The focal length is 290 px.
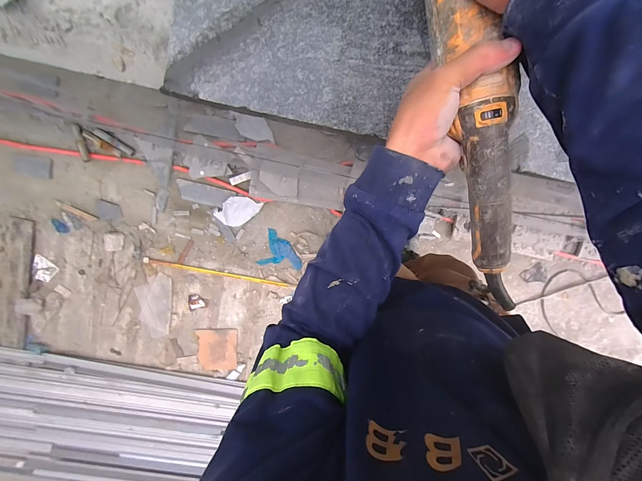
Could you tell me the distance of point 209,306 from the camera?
1.53 metres

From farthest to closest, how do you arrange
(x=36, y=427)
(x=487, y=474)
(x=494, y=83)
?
(x=36, y=427) > (x=494, y=83) > (x=487, y=474)

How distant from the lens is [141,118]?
4.109ft

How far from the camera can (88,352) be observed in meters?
1.50

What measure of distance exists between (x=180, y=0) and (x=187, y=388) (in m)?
1.84

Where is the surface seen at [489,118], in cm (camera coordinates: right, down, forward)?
(13.6, -9.8, 23.6)

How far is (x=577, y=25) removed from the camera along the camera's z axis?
172mm

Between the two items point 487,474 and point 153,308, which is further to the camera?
point 153,308

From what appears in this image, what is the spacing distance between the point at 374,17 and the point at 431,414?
38.2 cm

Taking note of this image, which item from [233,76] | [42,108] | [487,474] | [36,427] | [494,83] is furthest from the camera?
[36,427]

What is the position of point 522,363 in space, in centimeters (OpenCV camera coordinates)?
(16.6, 10.2, 24.1)

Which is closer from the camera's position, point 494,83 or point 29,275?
point 494,83

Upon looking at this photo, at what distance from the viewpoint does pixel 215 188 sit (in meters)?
1.40

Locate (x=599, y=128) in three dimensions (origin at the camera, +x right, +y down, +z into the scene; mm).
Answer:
(172, -69, 180)

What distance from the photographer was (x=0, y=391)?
4.483ft

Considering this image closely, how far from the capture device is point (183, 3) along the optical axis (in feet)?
0.96

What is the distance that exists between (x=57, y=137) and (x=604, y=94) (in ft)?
5.71

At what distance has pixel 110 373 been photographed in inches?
62.05

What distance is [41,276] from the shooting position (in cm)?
131.1

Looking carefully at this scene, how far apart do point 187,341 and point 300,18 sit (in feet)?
5.32

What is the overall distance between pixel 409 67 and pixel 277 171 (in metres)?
1.06

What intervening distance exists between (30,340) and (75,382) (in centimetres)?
31.7

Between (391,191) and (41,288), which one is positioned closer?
(391,191)
